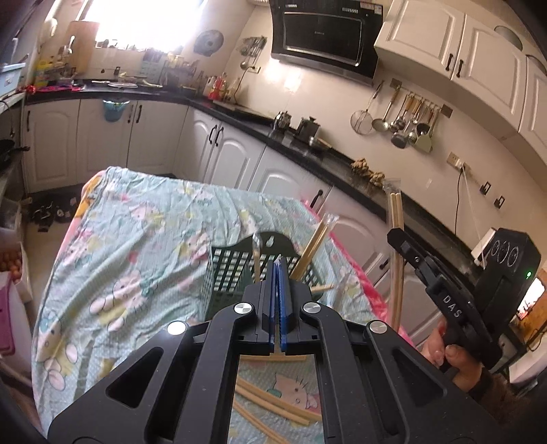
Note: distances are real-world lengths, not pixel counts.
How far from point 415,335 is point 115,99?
2.041 metres

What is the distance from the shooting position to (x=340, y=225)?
32.97 inches

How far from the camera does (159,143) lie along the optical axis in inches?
52.57

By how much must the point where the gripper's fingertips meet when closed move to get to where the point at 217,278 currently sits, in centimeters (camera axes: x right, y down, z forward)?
(-9.3, 6.6, 20.3)

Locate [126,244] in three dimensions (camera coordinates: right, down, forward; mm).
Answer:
(-293, 54, 345)

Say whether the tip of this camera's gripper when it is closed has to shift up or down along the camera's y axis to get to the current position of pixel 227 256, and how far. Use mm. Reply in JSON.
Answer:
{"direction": "down", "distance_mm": 24}

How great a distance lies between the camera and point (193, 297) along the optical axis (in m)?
0.335

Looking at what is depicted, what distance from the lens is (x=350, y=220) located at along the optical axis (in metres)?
0.808

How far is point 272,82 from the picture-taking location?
1510 mm

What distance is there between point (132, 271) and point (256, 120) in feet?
3.943

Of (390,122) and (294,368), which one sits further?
(390,122)

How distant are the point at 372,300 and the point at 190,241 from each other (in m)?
0.501

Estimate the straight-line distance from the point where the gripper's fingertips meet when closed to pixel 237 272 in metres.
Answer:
0.223

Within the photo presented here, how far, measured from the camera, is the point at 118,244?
0.338 m

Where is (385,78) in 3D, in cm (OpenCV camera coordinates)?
(72.7, -90.3, 100.5)

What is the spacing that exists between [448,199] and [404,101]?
655 millimetres

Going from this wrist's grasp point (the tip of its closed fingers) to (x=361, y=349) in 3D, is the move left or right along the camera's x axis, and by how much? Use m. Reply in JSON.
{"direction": "right", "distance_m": 0.033}

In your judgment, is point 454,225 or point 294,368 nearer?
point 294,368

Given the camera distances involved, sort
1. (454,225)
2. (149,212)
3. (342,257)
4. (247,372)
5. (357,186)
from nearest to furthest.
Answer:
(247,372) < (149,212) < (342,257) < (357,186) < (454,225)

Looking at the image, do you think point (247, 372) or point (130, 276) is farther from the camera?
point (130, 276)

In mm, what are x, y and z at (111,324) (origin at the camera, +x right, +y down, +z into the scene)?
(-243, 161, 215)

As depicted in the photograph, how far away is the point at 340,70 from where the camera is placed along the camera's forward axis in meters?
1.098

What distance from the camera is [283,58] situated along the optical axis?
1.345 metres

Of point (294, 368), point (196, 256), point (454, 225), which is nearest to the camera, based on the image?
point (294, 368)

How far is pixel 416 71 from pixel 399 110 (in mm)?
301

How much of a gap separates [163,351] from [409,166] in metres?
1.370

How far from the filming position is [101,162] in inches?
40.59
